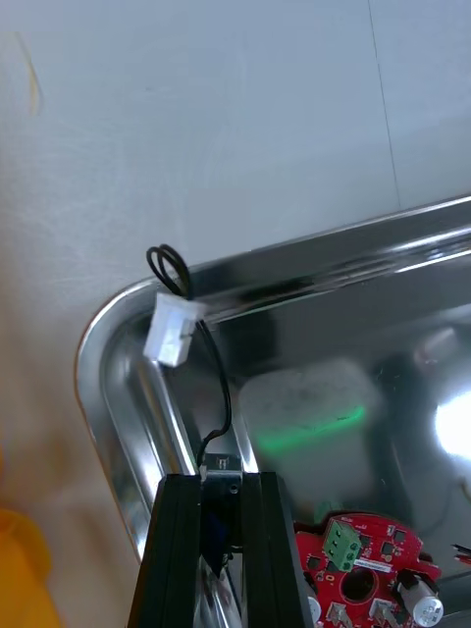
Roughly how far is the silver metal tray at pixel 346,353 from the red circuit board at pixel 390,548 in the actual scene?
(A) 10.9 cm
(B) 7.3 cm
A
